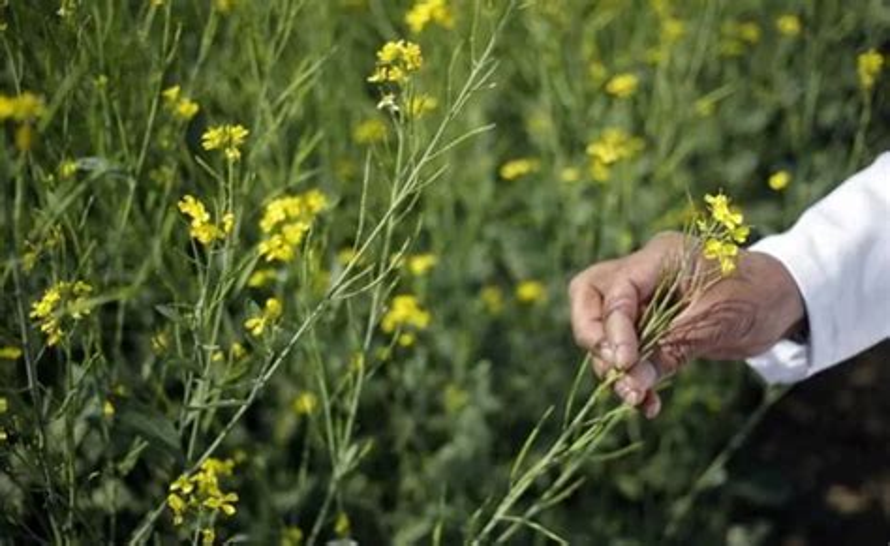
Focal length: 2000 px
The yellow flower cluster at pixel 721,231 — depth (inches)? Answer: around 44.9 inches
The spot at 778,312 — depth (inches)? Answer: around 45.9 inches
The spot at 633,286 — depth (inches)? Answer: around 44.2 inches
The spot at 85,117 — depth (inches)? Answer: around 50.0 inches
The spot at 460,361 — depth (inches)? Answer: around 59.3 inches
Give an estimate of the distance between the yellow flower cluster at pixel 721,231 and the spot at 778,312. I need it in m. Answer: around 0.063 metres
